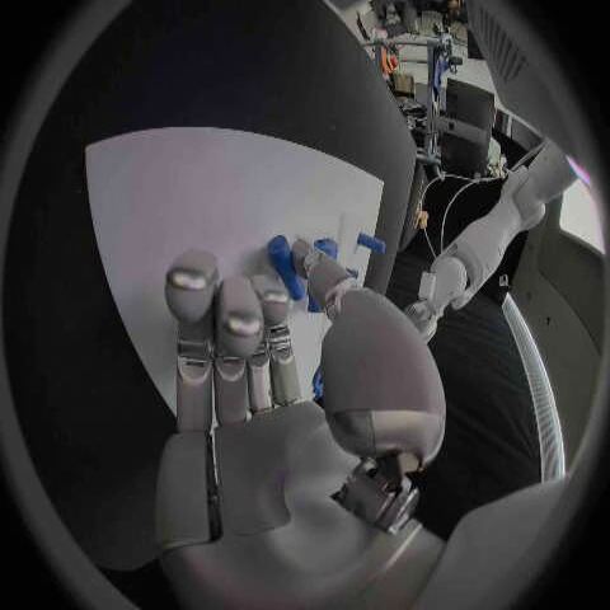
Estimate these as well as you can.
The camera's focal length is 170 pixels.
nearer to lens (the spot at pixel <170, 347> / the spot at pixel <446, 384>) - the spot at pixel <170, 347>
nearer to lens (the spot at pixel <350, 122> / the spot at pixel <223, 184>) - the spot at pixel <223, 184>
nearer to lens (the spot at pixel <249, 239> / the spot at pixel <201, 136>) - the spot at pixel <201, 136>
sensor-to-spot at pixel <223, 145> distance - 3.1 inches
